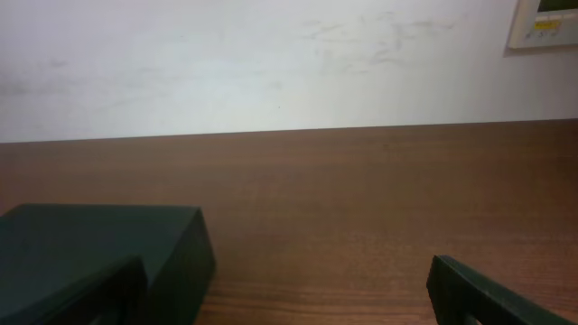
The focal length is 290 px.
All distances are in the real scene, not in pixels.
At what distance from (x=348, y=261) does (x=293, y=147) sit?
11.30 inches

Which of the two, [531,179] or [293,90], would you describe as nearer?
[531,179]

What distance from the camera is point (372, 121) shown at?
62.3 centimetres

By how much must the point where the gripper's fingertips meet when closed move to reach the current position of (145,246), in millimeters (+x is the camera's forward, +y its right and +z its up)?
(151, -118, -37)

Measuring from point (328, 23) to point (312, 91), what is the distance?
0.132 metres

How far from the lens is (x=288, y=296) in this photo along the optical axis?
301 millimetres

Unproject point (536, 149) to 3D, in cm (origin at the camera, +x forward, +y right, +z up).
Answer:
(49.6, 42.8, 2.0)

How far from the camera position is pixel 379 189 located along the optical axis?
0.438 meters

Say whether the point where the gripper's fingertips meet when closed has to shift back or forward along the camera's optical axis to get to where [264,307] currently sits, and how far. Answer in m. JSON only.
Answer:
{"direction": "forward", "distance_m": 0.199}

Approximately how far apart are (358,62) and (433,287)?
53.7 cm

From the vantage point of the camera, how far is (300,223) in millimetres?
389

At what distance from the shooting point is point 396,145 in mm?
546

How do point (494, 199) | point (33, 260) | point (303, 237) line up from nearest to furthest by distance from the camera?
point (33, 260)
point (303, 237)
point (494, 199)

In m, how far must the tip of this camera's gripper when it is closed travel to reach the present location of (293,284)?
0.238

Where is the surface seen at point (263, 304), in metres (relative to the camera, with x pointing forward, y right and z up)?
(0.296, -0.023, -0.146)

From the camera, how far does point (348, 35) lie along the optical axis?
21.43 inches

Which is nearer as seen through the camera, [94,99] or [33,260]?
[33,260]

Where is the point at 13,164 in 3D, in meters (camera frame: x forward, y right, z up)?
(0.609, -0.572, -0.007)

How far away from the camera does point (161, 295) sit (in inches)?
8.94

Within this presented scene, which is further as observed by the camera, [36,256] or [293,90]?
[293,90]

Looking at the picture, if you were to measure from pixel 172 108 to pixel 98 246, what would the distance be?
1.464 feet

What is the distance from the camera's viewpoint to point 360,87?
0.590 metres

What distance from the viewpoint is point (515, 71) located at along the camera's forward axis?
0.547 m

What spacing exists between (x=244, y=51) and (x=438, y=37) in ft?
1.191

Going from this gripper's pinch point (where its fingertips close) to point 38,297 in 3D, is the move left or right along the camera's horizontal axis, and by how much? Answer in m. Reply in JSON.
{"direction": "left", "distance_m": 0.178}

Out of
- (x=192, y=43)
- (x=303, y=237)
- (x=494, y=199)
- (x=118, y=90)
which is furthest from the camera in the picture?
(x=118, y=90)

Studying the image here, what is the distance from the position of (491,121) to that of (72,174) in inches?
32.96
